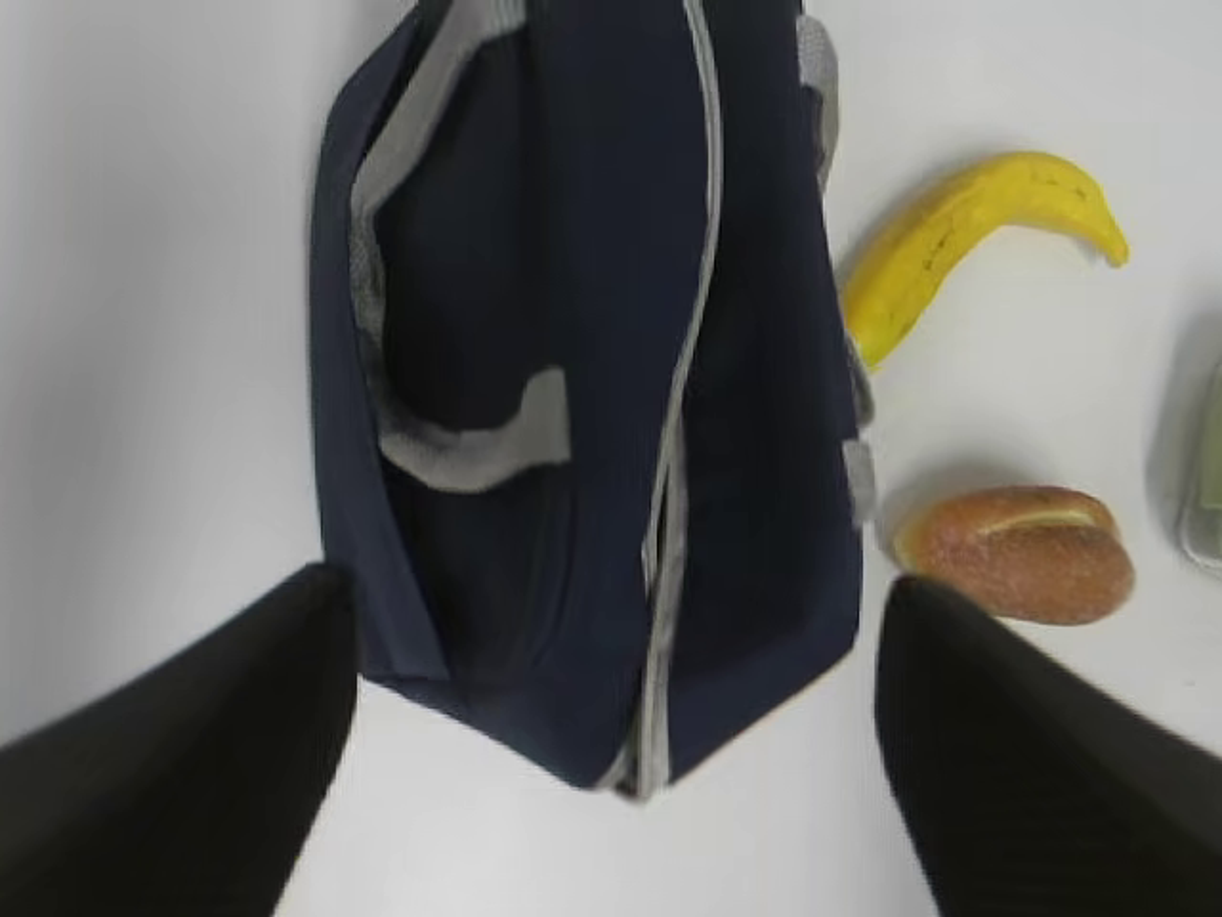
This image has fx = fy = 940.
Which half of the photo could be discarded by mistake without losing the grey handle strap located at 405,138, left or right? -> Right.
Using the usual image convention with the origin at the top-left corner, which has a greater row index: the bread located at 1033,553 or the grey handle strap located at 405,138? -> The bread.
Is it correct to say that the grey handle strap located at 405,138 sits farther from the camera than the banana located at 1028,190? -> No.
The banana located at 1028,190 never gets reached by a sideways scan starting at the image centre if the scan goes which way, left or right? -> Left.
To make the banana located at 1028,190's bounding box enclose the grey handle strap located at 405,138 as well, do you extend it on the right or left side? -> Left.
